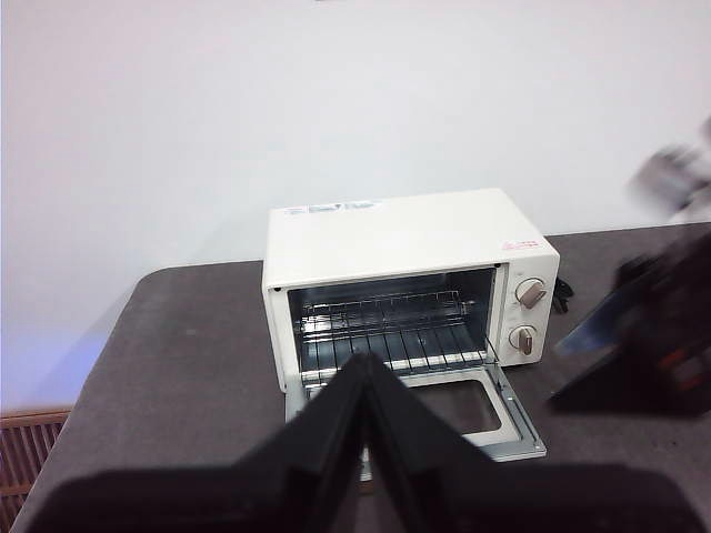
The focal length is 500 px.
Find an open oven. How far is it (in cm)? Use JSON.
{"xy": [404, 288], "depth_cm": 82.1}
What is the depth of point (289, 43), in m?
0.827
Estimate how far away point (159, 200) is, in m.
0.947
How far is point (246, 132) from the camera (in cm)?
89.7
